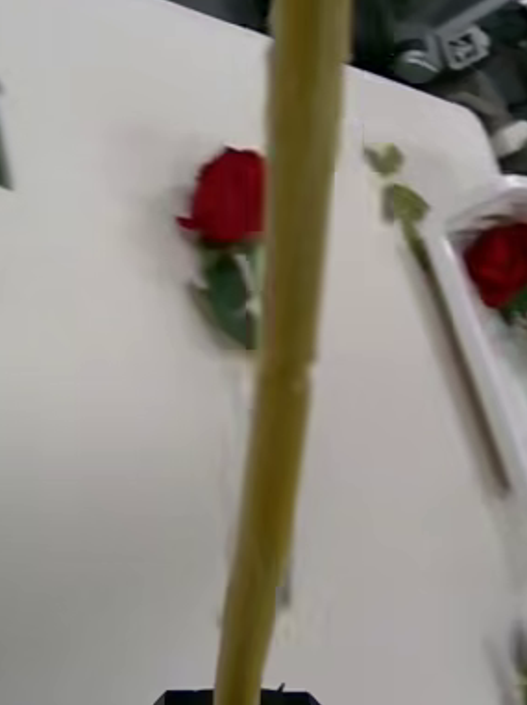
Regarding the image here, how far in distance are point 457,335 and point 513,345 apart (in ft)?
0.458

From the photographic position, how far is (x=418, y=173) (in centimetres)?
89.0

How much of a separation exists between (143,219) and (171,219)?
0.087 ft

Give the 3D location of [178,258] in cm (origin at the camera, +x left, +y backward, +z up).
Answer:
(5.9, -50.2, 6.6)

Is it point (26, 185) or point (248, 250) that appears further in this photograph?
point (248, 250)

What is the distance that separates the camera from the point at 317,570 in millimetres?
522

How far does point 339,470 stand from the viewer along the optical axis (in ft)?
1.899

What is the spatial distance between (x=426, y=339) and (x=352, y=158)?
20.6cm

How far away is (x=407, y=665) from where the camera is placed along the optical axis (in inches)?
22.62

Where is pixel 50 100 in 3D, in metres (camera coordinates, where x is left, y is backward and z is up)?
(0.134, -0.452, 0.159)

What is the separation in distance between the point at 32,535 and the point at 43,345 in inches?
4.04

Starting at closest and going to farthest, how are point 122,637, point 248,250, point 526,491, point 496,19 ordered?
point 122,637
point 248,250
point 526,491
point 496,19

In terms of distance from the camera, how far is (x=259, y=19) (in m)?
2.282

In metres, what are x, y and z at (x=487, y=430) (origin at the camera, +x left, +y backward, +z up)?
(-0.251, -0.825, -0.087)

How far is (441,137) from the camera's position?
3.261 ft

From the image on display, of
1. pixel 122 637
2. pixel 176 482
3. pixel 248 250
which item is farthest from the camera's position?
pixel 248 250

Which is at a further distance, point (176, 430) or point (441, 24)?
point (441, 24)

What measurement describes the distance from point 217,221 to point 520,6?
1.769 meters

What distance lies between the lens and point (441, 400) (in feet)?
2.477

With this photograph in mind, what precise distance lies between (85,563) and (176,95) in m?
0.359

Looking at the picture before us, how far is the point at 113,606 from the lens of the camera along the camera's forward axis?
38.2 cm

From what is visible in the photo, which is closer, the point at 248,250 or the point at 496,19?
the point at 248,250

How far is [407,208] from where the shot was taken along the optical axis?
0.822 m
